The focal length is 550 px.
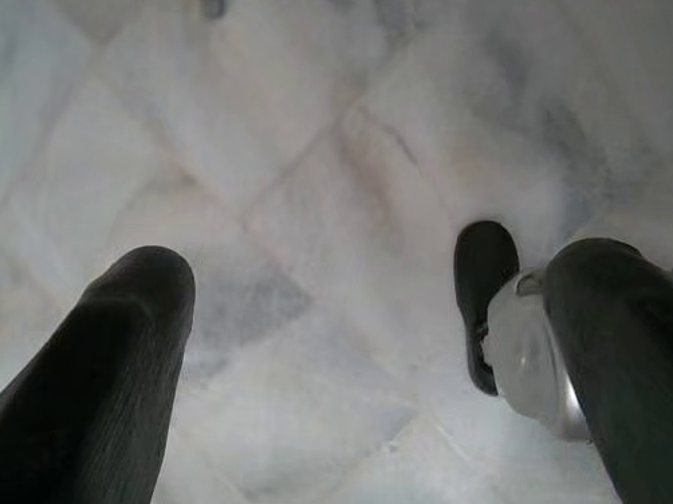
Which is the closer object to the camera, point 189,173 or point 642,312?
point 642,312

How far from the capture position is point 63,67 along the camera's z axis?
64.3 cm

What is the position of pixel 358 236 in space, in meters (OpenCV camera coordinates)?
(0.025, -0.017, 0.615)

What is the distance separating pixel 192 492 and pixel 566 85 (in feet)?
2.087

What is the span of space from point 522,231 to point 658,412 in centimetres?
55.1

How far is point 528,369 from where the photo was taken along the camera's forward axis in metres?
0.293

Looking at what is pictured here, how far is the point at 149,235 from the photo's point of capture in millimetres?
646

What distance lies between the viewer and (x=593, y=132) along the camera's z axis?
1.896 feet

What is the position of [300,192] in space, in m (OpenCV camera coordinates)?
(-0.040, -0.068, 0.618)

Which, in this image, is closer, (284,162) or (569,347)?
(569,347)

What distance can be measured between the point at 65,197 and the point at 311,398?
0.383 metres

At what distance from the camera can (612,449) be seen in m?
0.082

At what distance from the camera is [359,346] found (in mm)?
625

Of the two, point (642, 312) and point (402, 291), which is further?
point (402, 291)

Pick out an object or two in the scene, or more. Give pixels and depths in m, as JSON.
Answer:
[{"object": "white tile floor", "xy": [302, 126], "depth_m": 0.611}]

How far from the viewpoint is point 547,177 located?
58.7 centimetres

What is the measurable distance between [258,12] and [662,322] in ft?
2.025

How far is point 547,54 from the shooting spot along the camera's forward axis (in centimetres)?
57.6
